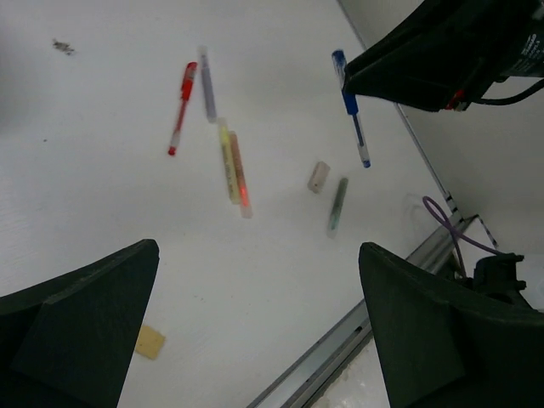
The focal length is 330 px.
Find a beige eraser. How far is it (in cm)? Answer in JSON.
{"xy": [150, 342], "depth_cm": 30.3}
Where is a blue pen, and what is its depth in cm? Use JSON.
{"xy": [338, 59], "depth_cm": 26.9}
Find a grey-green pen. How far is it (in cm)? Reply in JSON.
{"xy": [342, 186], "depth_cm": 54.0}
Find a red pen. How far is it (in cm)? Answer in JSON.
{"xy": [189, 74], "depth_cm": 44.0}
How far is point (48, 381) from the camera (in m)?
0.077
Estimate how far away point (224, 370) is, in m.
0.344
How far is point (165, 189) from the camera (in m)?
0.373
